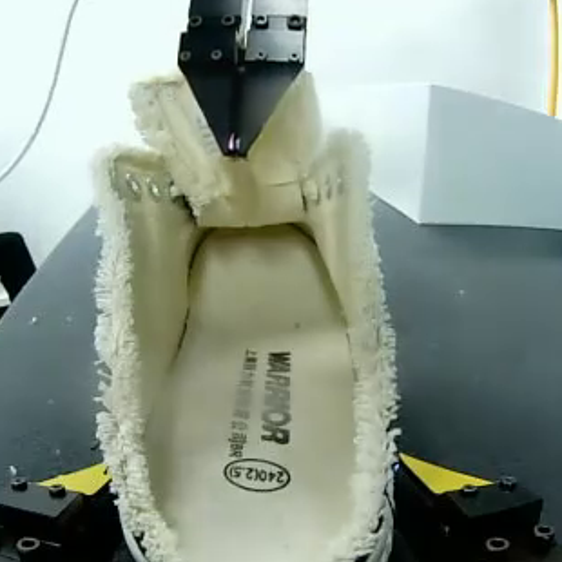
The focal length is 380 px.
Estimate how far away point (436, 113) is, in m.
0.29
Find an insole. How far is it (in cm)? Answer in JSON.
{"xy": [251, 425], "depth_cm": 11.3}
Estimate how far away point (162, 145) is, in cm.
14.2
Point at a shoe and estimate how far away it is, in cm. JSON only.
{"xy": [247, 338], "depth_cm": 15.1}
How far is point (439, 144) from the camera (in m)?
0.30
